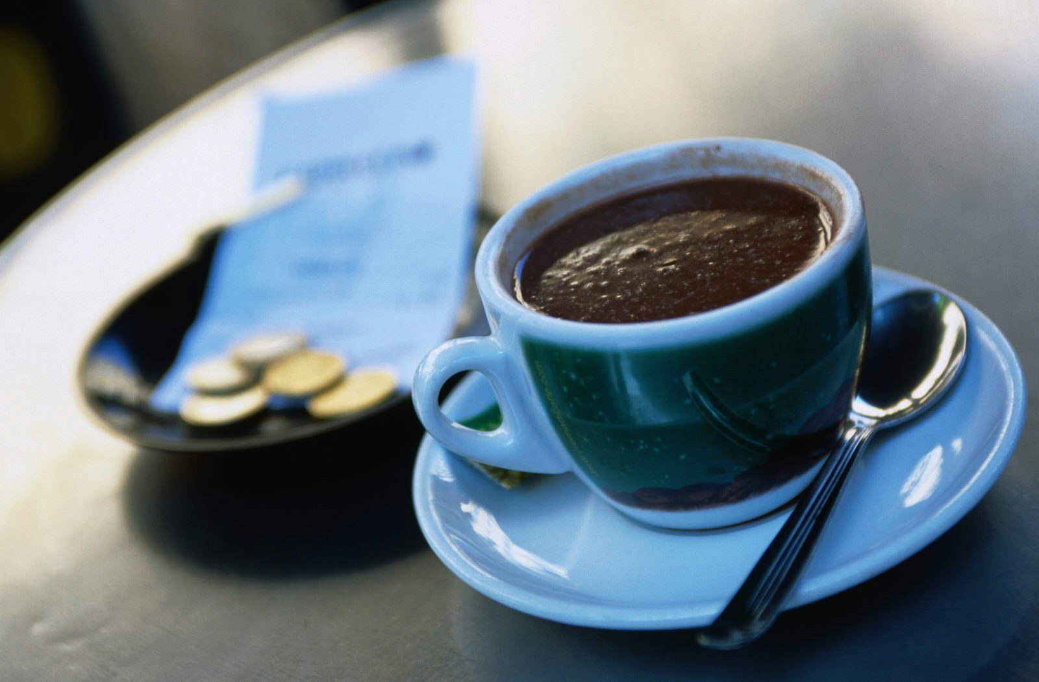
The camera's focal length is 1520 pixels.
Between the white saucer and the coin at (354, 393), the lens is nearest to the white saucer.
Measured from the camera, the coffee cup at (678, 369) is 0.305 meters away.
The estimate for the length of the hot chocolate is 0.074 meters.
The real width of the coffee cup at (678, 369) is roughly 0.081 meters.
The hot chocolate appears at a camera distance of 0.345 meters.
Based on the photo, the length of the coin at (354, 393) is estimated at 0.027 meters.
